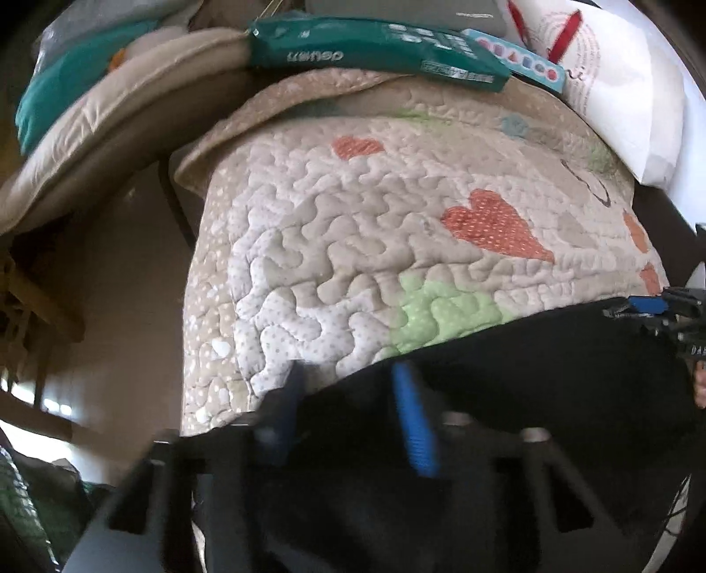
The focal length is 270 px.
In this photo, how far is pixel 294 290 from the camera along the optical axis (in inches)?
5.49

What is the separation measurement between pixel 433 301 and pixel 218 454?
0.122 metres

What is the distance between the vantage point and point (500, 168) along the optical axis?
0.224 meters

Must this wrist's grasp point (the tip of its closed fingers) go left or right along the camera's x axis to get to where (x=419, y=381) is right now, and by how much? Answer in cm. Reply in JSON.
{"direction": "right", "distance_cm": 2.7}

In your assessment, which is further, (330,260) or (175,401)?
(175,401)

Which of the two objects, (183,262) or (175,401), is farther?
(183,262)

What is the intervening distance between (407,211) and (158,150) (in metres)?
0.265

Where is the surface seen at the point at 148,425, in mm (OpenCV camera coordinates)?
(-370, 236, 350)

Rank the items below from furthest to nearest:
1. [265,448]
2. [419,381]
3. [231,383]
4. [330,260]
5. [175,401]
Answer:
[175,401] > [330,260] > [231,383] > [419,381] > [265,448]

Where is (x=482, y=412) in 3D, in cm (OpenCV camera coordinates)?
(6.3, 5.6, 11.1)

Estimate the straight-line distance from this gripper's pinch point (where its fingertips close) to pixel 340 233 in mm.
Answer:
76

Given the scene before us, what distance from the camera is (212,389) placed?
0.412 ft

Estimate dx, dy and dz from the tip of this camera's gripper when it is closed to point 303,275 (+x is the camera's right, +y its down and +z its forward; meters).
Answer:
(-0.025, -0.046, 0.013)

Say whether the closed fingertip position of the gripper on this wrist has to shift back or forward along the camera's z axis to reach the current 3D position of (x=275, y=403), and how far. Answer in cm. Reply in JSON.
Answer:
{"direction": "back", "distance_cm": 3.9}

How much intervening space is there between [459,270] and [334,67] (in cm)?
26.2

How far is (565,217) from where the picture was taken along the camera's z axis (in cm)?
20.5

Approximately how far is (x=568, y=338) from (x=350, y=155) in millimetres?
209

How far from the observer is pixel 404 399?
0.095 meters

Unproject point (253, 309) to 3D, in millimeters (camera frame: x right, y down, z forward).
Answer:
(-52, 7, 137)

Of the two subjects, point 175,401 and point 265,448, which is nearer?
point 265,448

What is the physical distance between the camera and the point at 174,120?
0.607 ft

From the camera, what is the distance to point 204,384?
129 mm

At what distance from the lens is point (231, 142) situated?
20.8cm

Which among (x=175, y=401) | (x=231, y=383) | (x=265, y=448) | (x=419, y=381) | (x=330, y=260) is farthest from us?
(x=175, y=401)

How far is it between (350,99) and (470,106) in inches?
6.60

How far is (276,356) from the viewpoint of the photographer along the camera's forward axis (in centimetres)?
12.5
